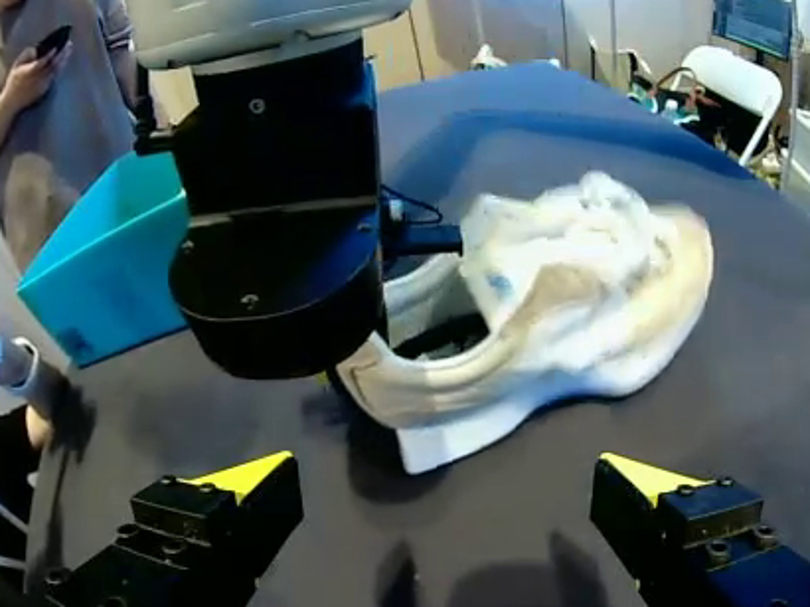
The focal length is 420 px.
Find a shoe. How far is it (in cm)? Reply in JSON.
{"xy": [585, 281], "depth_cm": 22.6}
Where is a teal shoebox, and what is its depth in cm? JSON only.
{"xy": [93, 287], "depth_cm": 32.0}
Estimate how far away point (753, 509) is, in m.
0.060
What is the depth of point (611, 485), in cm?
9.6
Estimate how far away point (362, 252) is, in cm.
11.3
